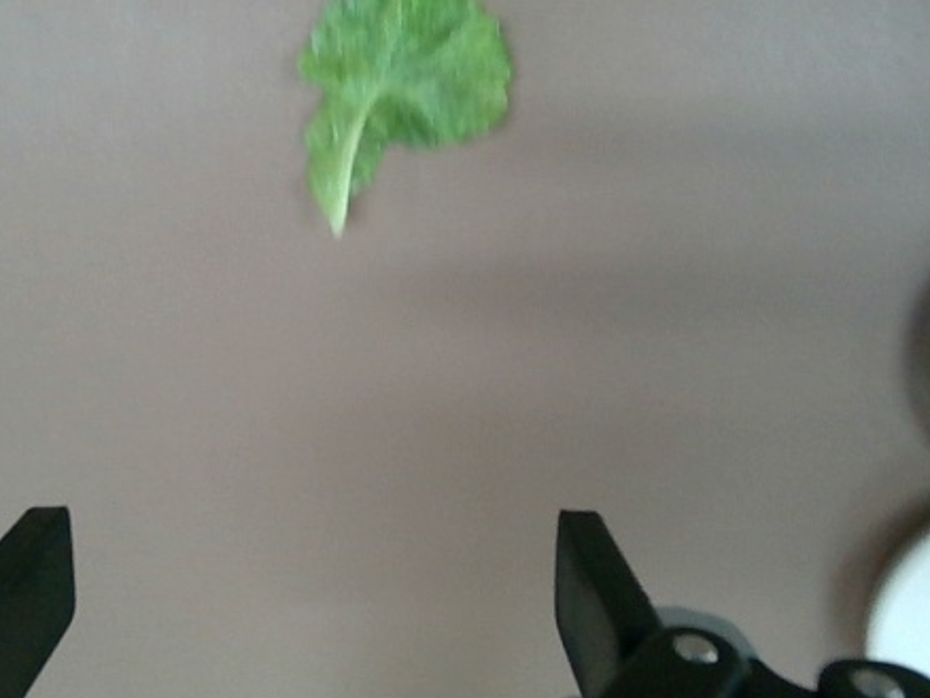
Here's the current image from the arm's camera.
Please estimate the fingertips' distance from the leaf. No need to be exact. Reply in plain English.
39 centimeters away.

